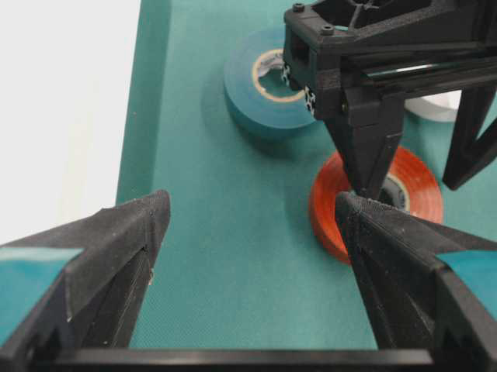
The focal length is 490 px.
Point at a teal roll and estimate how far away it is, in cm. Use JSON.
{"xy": [272, 116], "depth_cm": 28.7}
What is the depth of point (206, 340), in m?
0.26
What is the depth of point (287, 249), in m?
0.28
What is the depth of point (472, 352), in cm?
8.0
